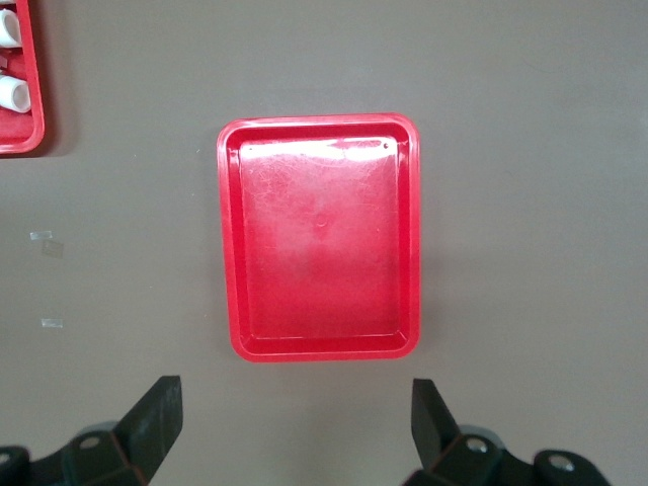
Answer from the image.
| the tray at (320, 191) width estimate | 26 cm |
